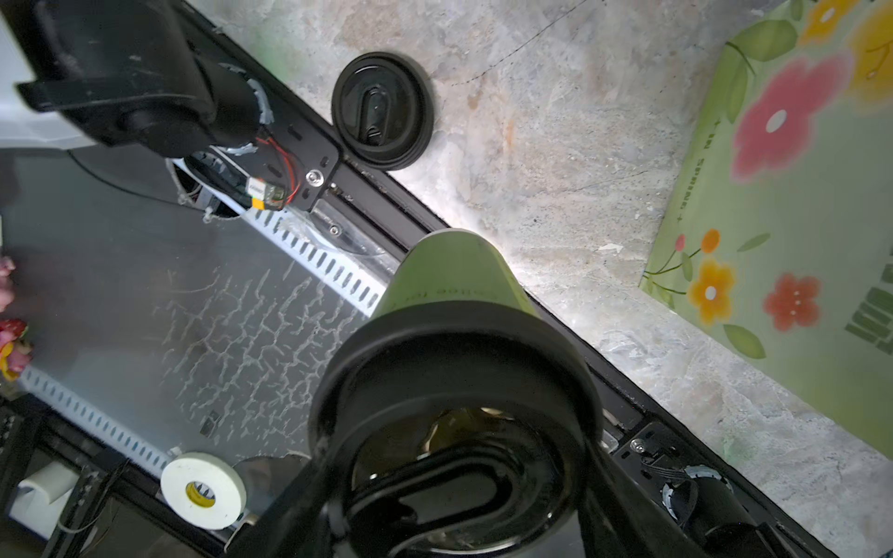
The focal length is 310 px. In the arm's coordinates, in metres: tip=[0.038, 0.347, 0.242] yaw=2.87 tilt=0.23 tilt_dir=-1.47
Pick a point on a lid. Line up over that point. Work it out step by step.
Lid: pixel (383, 109)
Where the gripper would land: (456, 454)
Gap right in the picture ≈ -0.083 m
Gap up in the picture ≈ 0.135 m
Picture right, in the arm's axes = (cos(yaw), sin(yaw)) = (cos(2.87), sin(2.87)) = (-0.963, 0.268)
Picture up, in the arm's axes = (-sin(yaw), cos(yaw)) = (-0.268, -0.963)
Move = gap right × picture right + gap up × picture up = -0.083 × (-0.963, 0.268) + 0.135 × (-0.268, -0.963) = (0.044, -0.152) m
Goal = tip + move = (0.038, 0.347) + (0.044, -0.152) = (0.082, 0.195) m
Length of the move = √(0.044² + (-0.152)²) = 0.158 m
Already lined up (within 0.02 m)? 0.158 ≥ 0.02, so no
